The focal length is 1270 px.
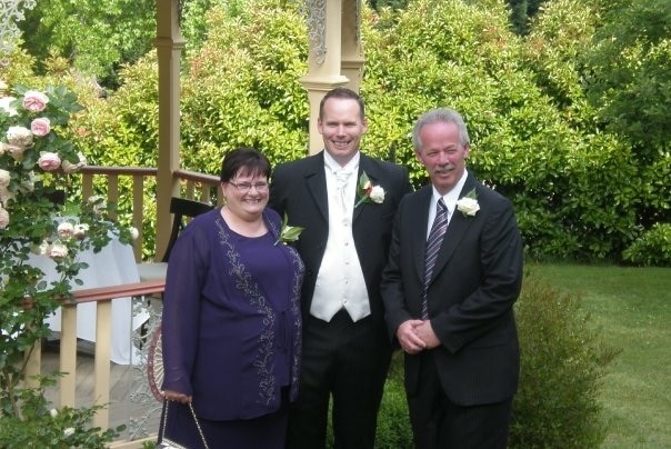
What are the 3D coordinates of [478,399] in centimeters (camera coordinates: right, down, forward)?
(55, 68, 495)

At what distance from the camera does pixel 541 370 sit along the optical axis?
6.43 m

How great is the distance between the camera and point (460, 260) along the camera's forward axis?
16.2 feet

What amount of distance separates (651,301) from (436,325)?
916cm

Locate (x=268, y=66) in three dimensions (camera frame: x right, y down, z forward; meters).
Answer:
(-0.78, -1.84, 14.77)

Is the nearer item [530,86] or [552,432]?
[552,432]

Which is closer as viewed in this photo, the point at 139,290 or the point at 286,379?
the point at 286,379

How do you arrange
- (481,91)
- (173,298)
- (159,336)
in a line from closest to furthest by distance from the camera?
1. (173,298)
2. (159,336)
3. (481,91)

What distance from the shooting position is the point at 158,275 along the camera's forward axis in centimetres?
933

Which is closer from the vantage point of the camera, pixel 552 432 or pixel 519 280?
pixel 519 280

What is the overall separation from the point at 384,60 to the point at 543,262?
10.3 ft

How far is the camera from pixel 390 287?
503 cm

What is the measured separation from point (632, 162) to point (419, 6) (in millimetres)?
3274

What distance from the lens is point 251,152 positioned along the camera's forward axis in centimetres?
491

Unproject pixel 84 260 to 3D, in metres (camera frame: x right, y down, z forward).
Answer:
(-1.53, 0.22, 7.77)

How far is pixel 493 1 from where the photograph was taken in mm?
17906

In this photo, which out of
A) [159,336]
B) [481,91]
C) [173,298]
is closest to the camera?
[173,298]

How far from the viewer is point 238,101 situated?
14578 millimetres

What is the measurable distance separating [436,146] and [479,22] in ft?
36.9

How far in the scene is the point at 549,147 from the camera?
15.0 meters

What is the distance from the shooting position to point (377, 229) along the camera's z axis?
17.1 feet

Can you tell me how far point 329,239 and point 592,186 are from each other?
10371 millimetres

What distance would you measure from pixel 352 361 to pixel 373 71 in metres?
10.6
